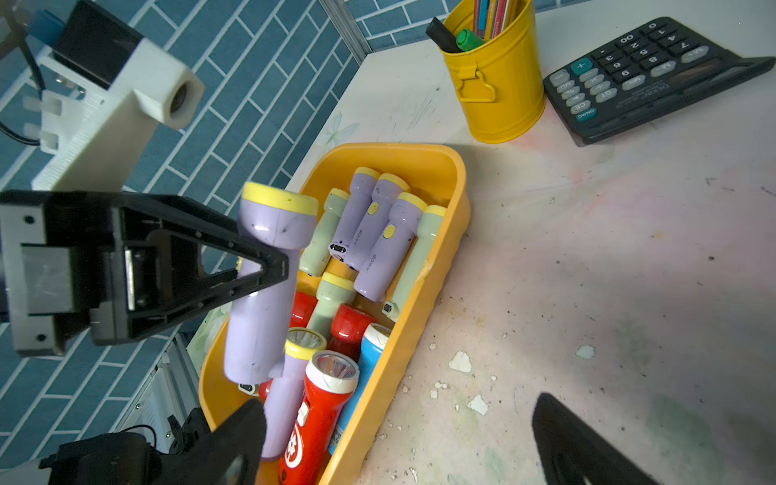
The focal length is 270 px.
The crowded orange-yellow tray seen at <459, 201> sits 0.189 m from the gripper's fingertips.
